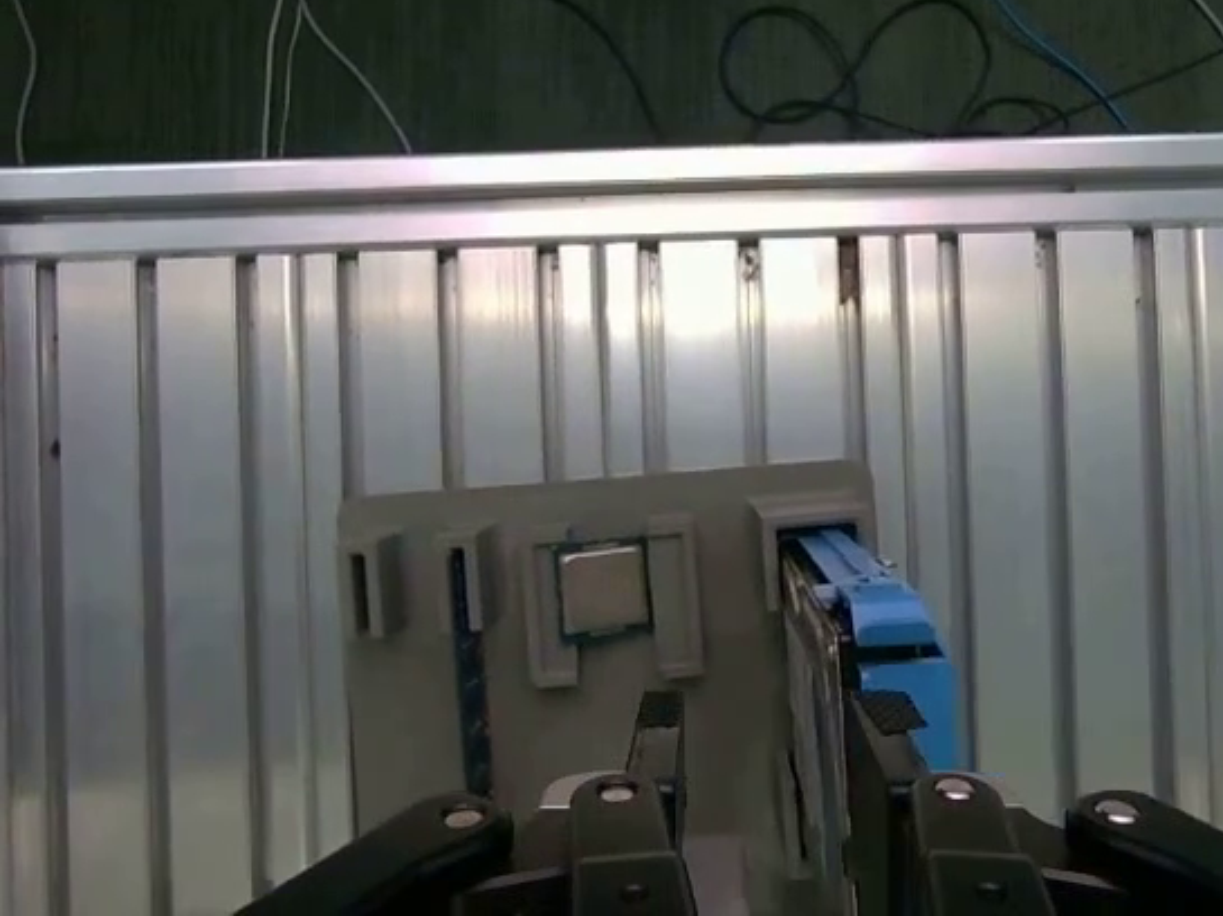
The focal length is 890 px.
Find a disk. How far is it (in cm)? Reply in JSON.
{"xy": [869, 620], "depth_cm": 19.3}
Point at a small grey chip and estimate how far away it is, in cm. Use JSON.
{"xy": [602, 593], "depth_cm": 33.4}
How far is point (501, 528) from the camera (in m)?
0.34
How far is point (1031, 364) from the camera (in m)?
0.36
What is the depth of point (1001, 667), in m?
0.35
